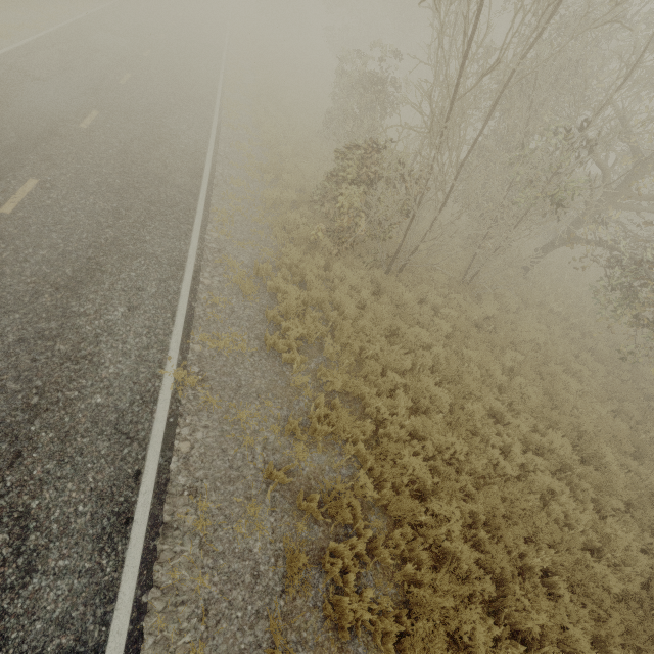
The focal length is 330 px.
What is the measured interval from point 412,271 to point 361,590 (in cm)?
968

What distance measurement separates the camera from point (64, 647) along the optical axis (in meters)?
3.39

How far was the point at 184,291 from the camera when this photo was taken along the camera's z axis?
7203mm

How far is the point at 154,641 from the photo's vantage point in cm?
373

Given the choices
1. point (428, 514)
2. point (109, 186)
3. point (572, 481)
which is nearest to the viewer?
point (428, 514)

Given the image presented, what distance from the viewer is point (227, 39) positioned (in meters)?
26.8

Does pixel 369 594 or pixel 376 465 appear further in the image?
pixel 376 465

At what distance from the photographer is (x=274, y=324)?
7621 millimetres

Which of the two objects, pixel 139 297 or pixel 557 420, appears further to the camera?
pixel 557 420

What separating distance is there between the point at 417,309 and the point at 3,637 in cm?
980

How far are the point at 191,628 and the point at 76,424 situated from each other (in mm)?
3093

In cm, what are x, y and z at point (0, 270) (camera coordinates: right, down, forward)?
(-585, -102, 586)

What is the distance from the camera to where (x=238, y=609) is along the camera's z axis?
4.19 metres

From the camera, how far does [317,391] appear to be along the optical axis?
6.87 metres

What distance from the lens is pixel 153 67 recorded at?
15.7 m

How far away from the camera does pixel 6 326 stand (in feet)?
17.2

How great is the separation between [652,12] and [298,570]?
18.9 meters

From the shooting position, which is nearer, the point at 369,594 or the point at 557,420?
the point at 369,594

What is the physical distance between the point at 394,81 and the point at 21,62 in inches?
538

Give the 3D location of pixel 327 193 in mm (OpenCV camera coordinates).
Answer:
(17, -4403, 10797)

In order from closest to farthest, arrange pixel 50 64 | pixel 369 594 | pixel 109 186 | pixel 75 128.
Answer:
pixel 369 594
pixel 109 186
pixel 75 128
pixel 50 64

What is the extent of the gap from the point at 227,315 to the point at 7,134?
7.76 meters

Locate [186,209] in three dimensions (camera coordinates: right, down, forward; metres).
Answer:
(-3.95, -3.29, 9.20)
